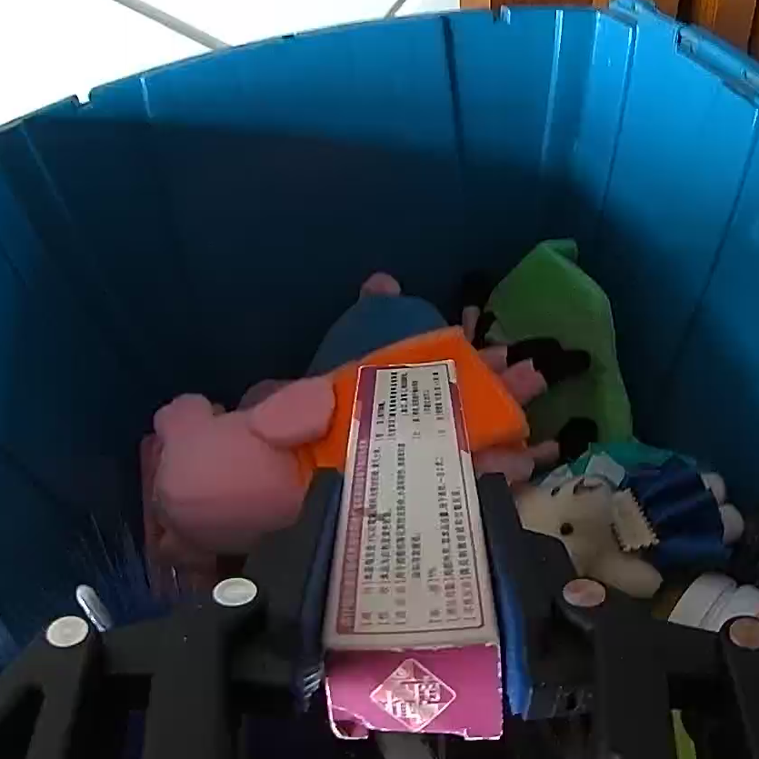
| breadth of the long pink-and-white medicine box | 2.7 centimeters |
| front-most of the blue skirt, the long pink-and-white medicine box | the long pink-and-white medicine box |
